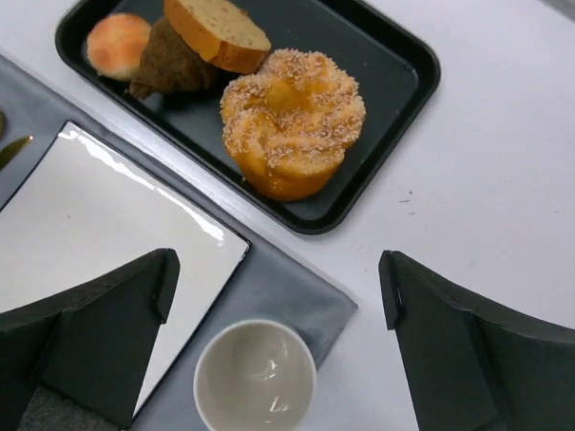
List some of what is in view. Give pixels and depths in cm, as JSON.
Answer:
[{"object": "big lumpy bun", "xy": [291, 124], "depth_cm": 31.5}, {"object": "white plate", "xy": [85, 213], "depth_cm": 35.0}, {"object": "black tray", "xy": [378, 71], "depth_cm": 39.9}]

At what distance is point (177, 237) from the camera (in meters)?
0.349

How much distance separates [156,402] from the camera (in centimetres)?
33.1

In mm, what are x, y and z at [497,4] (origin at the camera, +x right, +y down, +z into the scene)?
(242, -244, 419)

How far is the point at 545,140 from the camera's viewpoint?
1.303 feet

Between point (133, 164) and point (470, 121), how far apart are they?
1.152 feet

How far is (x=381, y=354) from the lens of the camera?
35.5 cm

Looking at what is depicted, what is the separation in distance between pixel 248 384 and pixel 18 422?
0.913 ft

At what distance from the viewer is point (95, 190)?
35.2 centimetres

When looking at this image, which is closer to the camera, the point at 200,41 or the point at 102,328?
the point at 102,328

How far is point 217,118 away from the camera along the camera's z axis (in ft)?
1.249

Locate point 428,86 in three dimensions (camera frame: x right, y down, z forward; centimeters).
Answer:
(14.6, -13.4, 38.2)

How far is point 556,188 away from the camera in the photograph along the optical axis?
390mm

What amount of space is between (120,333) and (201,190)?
0.884ft

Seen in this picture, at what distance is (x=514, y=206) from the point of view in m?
0.384

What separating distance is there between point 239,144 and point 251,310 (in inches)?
6.11

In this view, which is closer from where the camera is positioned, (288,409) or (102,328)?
(102,328)

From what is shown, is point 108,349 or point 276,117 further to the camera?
point 276,117
